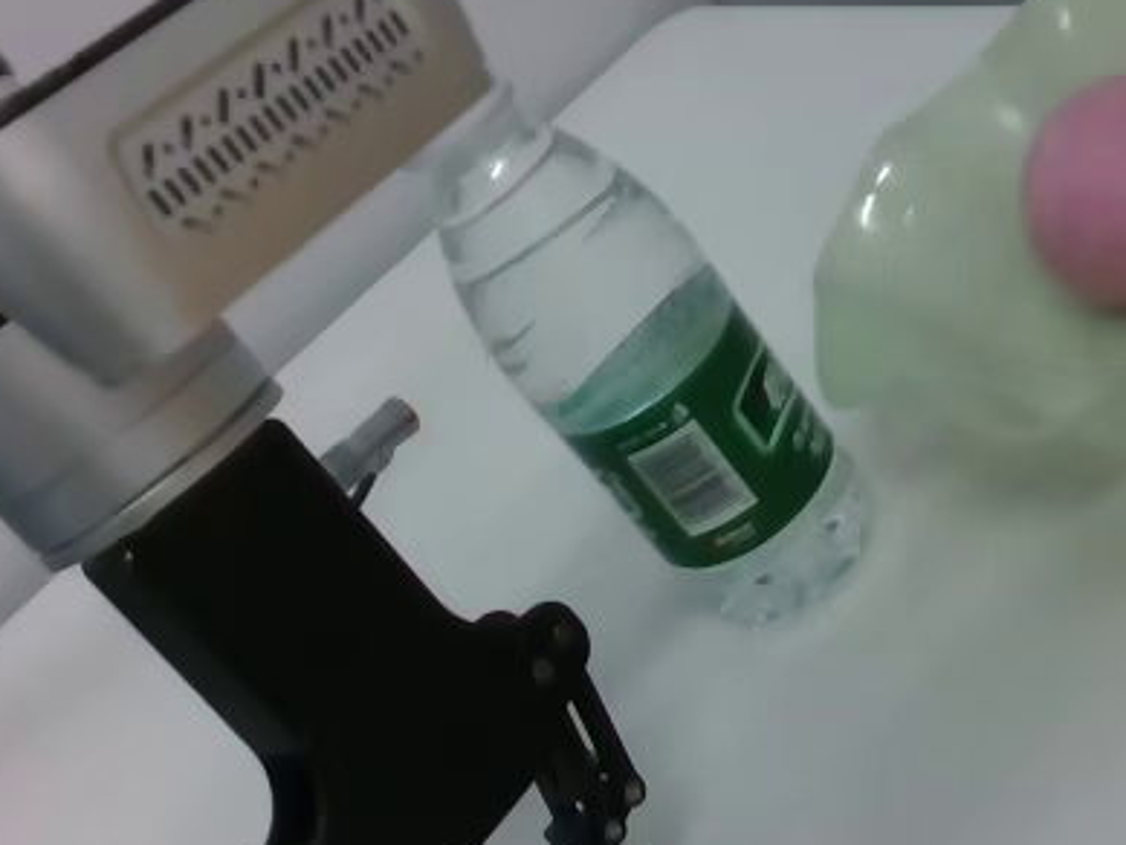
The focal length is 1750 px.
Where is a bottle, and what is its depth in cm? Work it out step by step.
Position in the image: (589, 290)
Opposite edges: (556, 430), (722, 285)
Apparent size = √((722 - 556)² + (430 - 285)²) = 220 px
Actual size ≈ 5.7 cm
Depth = focal length · actual size / apparent size = 1750 · 5.7 / 220 = 45.3 cm
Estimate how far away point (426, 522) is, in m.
0.653
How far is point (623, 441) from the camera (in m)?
0.447
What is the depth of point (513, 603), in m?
0.575
